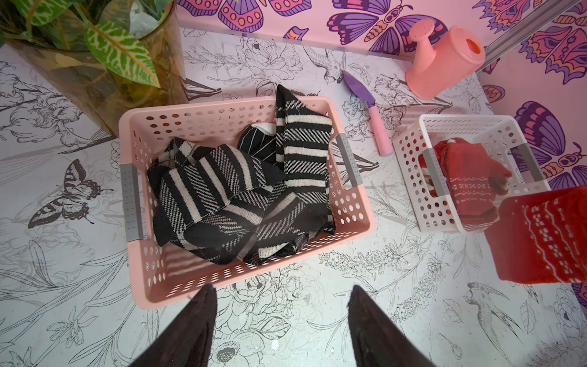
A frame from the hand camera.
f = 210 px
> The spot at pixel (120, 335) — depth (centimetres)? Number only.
24.6
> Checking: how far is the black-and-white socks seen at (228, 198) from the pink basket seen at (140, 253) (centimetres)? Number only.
10.5
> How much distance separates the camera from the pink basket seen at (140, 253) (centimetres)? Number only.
20.6
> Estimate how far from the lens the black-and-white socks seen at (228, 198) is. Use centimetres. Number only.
26.4
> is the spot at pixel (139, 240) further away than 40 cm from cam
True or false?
False
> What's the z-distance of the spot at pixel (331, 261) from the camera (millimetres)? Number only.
341
